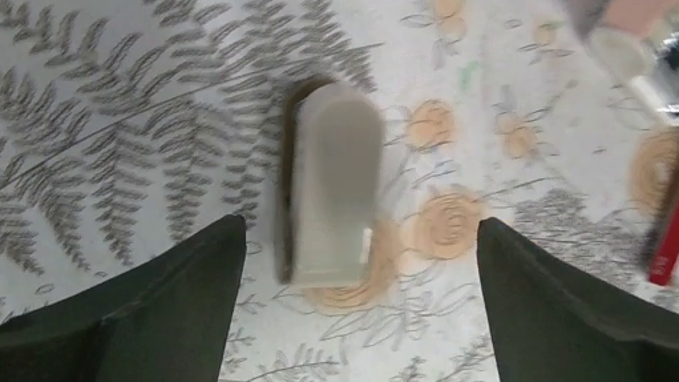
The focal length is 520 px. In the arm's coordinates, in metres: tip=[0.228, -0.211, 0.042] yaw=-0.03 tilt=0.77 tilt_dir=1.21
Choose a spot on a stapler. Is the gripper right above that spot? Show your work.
Stapler: at (641, 41)
Spot straight below the gripper: (358, 227)
Offset right in the picture ~ 0.106 m
Offset up in the picture ~ 0.056 m
Picture right, in the arm's axes = (cos(yaw), sin(yaw)) = (cos(-0.03), sin(-0.03)) = (1.000, -0.030)
Picture up, in the arm's axes = (-sin(yaw), cos(yaw)) = (0.030, 1.000)
Move = offset right * picture right + offset up * picture up = 0.106 * (1.000, -0.030) + 0.056 * (0.030, 1.000) = (0.108, 0.053) m
Target = tip + move = (0.228, -0.211) + (0.108, 0.053) = (0.336, -0.158) m
Length of the move = sqrt(0.108**2 + 0.053**2) = 0.120 m
Lined up (within 0.02 m)? 0.120 >= 0.02, so no
